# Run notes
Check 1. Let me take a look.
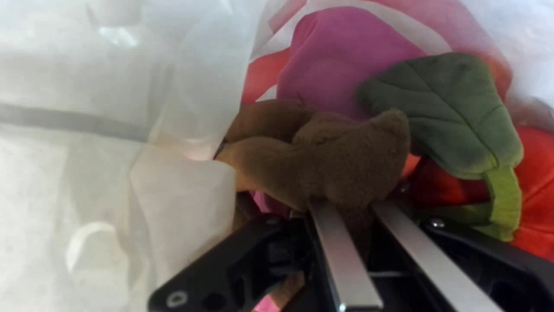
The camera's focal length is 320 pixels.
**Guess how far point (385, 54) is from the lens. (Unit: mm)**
167

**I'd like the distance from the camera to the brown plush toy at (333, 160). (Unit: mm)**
126

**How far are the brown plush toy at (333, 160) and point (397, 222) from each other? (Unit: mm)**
33

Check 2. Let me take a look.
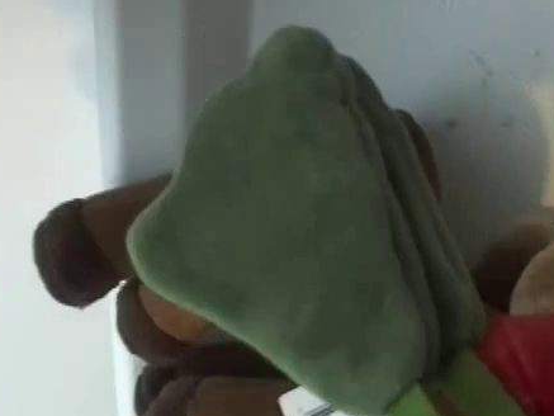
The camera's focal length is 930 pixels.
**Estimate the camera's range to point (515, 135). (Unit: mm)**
328

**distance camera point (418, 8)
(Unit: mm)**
304

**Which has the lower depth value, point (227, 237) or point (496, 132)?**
point (227, 237)

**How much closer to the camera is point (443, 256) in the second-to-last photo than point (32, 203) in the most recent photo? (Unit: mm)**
414

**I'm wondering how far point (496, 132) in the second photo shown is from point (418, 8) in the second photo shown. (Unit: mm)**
54

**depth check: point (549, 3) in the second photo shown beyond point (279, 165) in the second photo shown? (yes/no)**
yes

